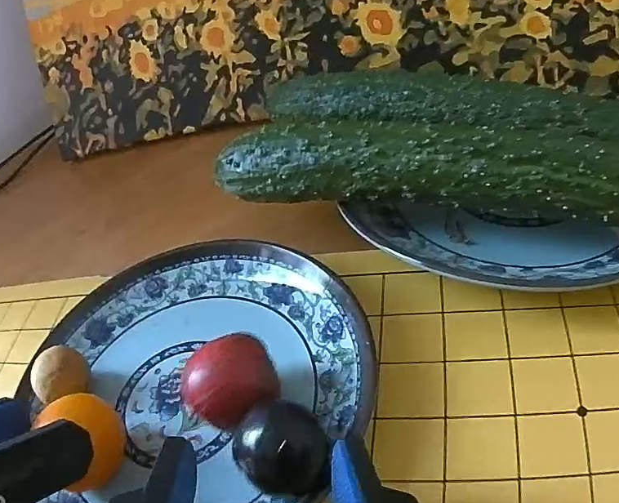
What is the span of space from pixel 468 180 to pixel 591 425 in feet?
0.309

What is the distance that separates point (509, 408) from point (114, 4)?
1.197 ft

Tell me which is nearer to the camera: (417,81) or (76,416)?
(76,416)

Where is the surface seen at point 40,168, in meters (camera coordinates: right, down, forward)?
(-0.243, -0.083, 0.411)

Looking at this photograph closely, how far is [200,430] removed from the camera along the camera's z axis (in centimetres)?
16.6

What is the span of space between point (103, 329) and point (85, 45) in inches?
10.09

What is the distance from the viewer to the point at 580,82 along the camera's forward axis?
27.9 cm

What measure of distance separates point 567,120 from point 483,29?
5.59 inches

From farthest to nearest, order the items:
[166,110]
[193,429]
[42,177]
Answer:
[42,177] > [166,110] > [193,429]

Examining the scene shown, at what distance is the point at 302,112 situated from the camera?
0.804ft

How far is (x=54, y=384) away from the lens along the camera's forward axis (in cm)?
17.0

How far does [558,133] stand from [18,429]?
0.714 feet

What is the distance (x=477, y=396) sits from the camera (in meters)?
0.157

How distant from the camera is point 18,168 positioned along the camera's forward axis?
0.431 metres

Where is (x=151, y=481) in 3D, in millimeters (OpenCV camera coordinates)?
(-33, 47, 93)

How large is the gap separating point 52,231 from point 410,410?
0.273 metres

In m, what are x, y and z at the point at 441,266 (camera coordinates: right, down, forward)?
(0.046, 0.005, 0.173)

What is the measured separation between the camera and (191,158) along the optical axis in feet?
1.104

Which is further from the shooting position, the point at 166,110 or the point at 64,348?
the point at 166,110

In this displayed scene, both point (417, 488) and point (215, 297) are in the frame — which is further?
point (215, 297)

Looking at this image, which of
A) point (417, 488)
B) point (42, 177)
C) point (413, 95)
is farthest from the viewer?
point (42, 177)

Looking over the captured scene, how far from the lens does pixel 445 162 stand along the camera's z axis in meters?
0.176

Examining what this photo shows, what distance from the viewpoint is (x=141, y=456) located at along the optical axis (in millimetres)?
162
